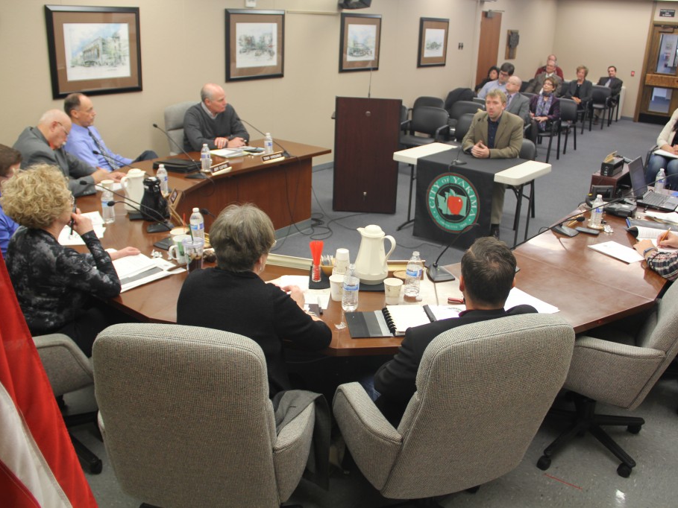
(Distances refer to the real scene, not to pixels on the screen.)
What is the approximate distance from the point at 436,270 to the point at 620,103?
1113 centimetres

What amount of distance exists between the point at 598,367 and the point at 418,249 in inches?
107

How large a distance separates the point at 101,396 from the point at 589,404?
2078 millimetres

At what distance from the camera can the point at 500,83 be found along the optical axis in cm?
904

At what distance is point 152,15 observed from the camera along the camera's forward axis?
5184 mm

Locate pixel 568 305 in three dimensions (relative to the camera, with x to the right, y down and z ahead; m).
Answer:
(1.01, 0.23, 2.61)

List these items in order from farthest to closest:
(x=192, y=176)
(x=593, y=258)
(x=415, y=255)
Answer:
(x=192, y=176)
(x=593, y=258)
(x=415, y=255)

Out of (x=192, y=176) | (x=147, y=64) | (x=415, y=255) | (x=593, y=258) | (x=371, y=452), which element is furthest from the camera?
(x=147, y=64)

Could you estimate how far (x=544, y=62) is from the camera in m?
12.6

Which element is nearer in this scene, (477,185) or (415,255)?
(415,255)

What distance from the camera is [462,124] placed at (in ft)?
20.7

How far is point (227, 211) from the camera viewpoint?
2.12 m

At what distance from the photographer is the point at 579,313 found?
8.34 feet

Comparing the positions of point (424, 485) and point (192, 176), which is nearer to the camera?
point (424, 485)

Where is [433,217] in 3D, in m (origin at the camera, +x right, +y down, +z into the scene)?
(0.79, -0.31, 4.99)

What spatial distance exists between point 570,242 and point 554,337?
192 centimetres

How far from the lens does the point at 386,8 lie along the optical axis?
7.61 meters

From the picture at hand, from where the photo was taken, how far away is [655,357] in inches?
90.6

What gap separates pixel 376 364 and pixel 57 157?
2.53 meters

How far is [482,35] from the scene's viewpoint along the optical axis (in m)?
10.0

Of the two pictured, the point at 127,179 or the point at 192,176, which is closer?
the point at 127,179

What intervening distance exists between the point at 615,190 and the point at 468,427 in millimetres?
3164

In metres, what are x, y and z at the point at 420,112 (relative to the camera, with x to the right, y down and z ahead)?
(1.01, -1.76, 7.41)
